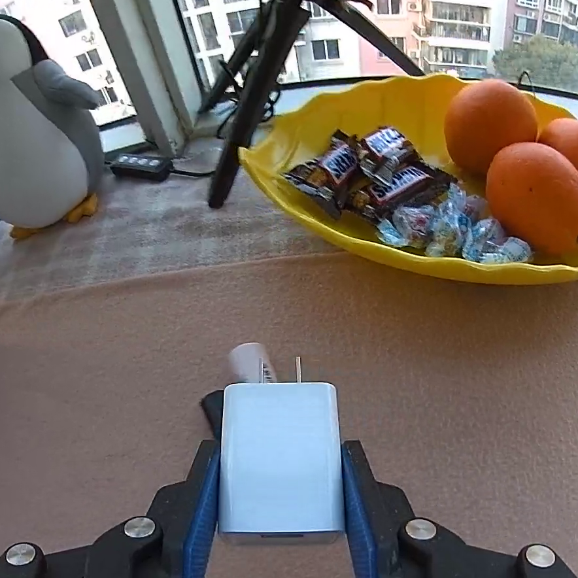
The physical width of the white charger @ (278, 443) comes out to 3.3 centimetres.
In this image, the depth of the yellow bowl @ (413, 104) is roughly 26.8 centimetres.
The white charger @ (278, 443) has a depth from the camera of 10.7 centimetres.
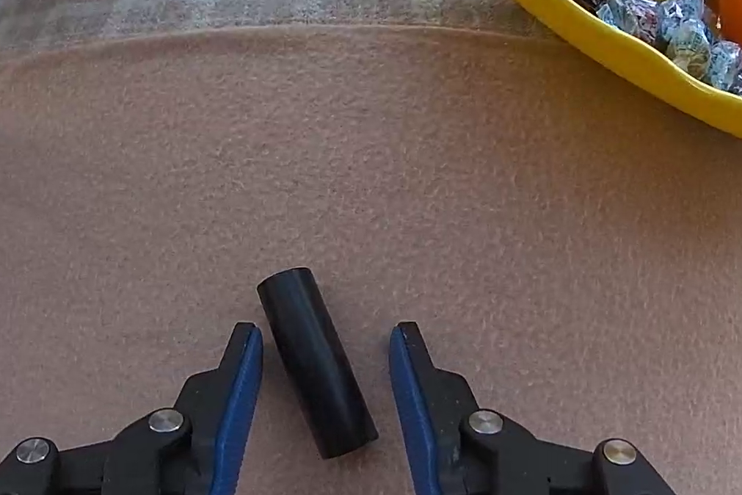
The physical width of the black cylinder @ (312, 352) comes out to 1.6 centimetres.
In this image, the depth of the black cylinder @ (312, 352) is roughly 11.5 centimetres.
